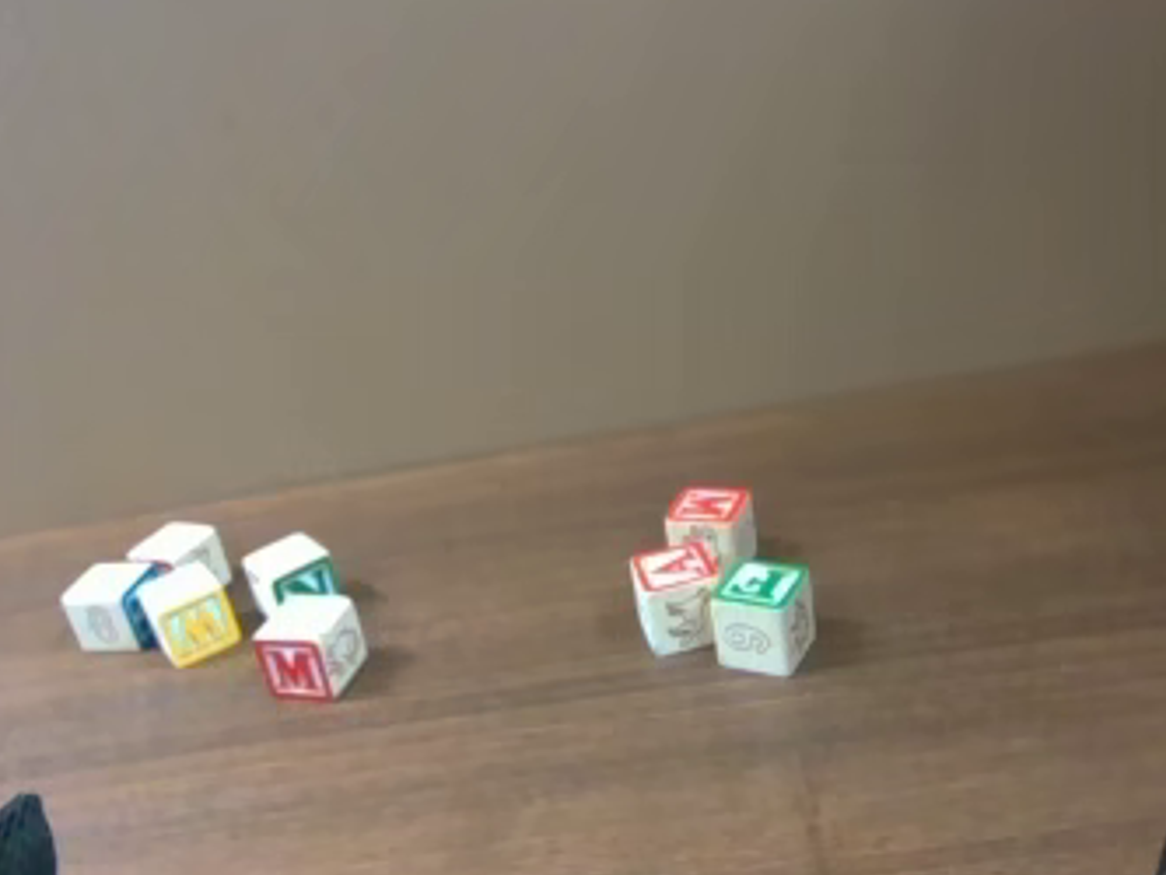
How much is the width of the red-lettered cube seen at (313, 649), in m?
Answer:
0.042m
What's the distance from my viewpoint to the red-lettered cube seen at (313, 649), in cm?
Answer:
44.2cm
